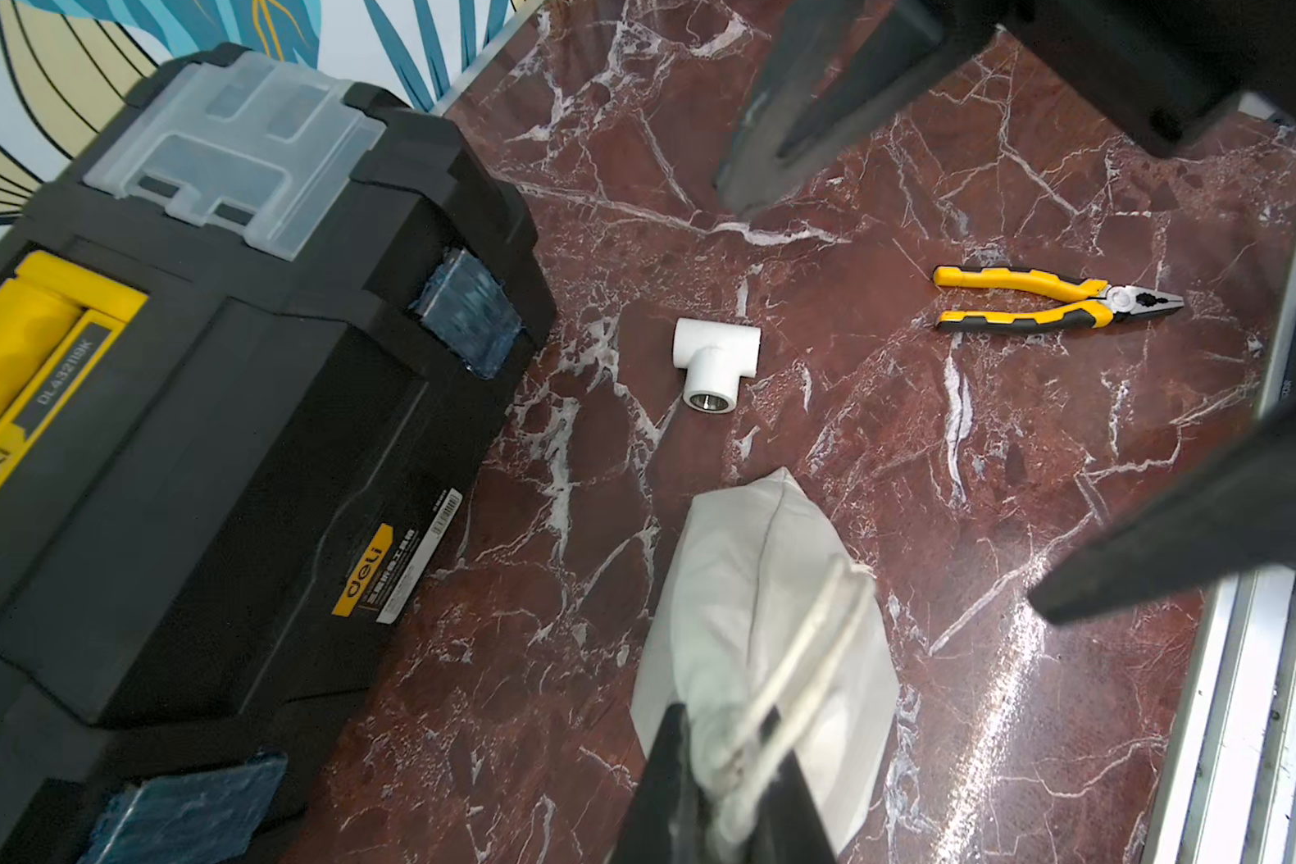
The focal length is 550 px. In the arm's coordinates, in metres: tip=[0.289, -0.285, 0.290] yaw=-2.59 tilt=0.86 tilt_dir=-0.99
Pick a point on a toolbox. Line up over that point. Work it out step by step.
Toolbox: at (246, 329)
Going straight down, the gripper lands at: (719, 723)
Gap right in the picture: about -0.209 m
Gap up in the picture: about 0.135 m
Picture right, in the arm's axes = (cos(yaw), sin(yaw)) = (cos(-2.59), sin(-2.59)) = (-0.852, -0.524)
Picture up, in the arm's axes = (-sin(yaw), cos(yaw)) = (0.524, -0.852)
Move = gap right * picture right + gap up * picture up = -0.209 * (-0.852, -0.524) + 0.135 * (0.524, -0.852) = (0.249, -0.006) m
Goal = tip + move = (0.289, -0.285) + (0.249, -0.006) = (0.538, -0.291) m
Length of the move = sqrt(0.249^2 + (-0.006)^2) = 0.249 m
Lined up before the move (within 0.02 m)? 0.249 >= 0.02, so no
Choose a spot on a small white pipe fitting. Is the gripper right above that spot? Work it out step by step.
Small white pipe fitting: at (716, 350)
Going straight down, the gripper lands at: (719, 723)
Gap right in the picture: about -0.009 m
Gap up in the picture: about 0.198 m
Picture right, in the arm's axes = (cos(yaw), sin(yaw)) = (cos(-2.59), sin(-2.59)) = (-0.852, -0.524)
Picture up, in the arm's axes = (-sin(yaw), cos(yaw)) = (0.524, -0.852)
Move = gap right * picture right + gap up * picture up = -0.009 * (-0.852, -0.524) + 0.198 * (0.524, -0.852) = (0.111, -0.164) m
Goal = tip + move = (0.289, -0.285) + (0.111, -0.164) = (0.400, -0.449) m
Length of the move = sqrt(0.111^2 + (-0.164)^2) = 0.198 m
Lined up (within 0.02 m)? 0.198 >= 0.02, so no
